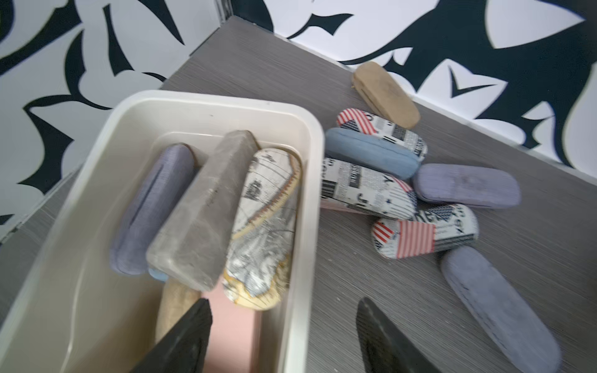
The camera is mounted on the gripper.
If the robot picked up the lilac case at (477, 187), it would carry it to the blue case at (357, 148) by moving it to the left in the frame.
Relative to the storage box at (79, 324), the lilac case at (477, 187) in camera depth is farther.
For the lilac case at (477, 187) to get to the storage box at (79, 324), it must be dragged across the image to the left.
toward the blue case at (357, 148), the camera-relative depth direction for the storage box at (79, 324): farther
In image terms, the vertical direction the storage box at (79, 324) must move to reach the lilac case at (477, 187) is up.
